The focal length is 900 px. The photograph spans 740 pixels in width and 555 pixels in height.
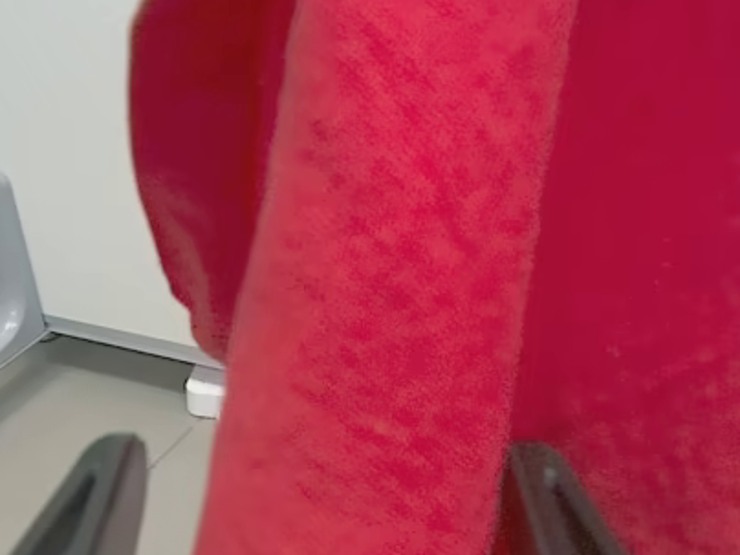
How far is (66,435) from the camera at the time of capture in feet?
2.932

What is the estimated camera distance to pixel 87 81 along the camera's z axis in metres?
0.805

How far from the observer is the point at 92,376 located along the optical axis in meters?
0.988

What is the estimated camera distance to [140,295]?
0.897 meters

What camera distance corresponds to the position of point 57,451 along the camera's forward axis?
2.844 feet
